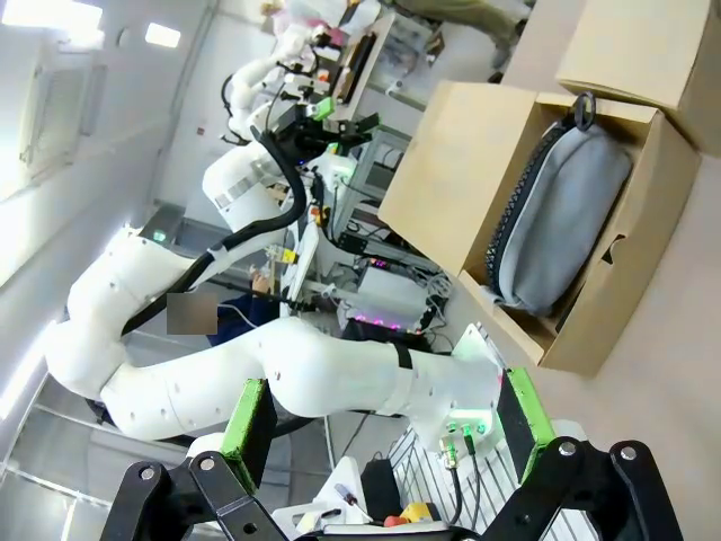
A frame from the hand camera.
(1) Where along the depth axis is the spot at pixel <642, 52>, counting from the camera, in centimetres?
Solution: 26.0 centimetres
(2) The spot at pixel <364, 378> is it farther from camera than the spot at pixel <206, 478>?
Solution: yes
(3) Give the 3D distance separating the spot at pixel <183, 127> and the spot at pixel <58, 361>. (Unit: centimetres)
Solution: 471.3 centimetres
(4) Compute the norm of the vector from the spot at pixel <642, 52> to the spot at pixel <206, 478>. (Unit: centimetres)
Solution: 41.4 centimetres
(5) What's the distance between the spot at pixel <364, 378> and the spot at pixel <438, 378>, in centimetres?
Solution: 13.2 centimetres
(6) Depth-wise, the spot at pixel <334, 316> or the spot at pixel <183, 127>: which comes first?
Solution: the spot at pixel <334, 316>
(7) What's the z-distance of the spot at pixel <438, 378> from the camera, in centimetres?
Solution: 63.2 centimetres
